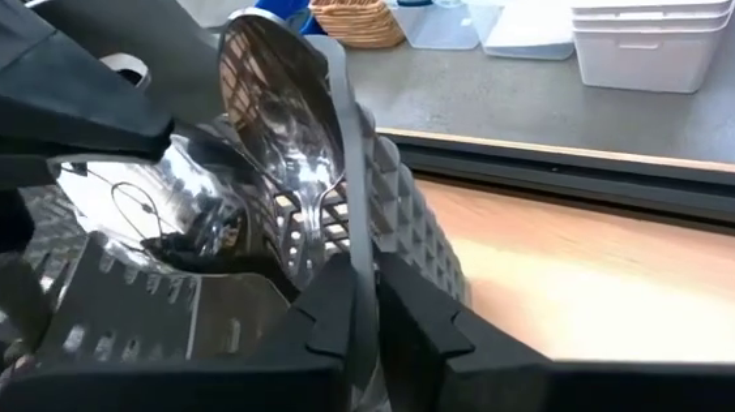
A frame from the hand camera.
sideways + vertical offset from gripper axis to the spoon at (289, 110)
Left by 0.023 m; up by 0.034 m.

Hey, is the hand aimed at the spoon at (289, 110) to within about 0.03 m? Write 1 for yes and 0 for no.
0

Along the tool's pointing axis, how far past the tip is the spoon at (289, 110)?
About 0.044 m.

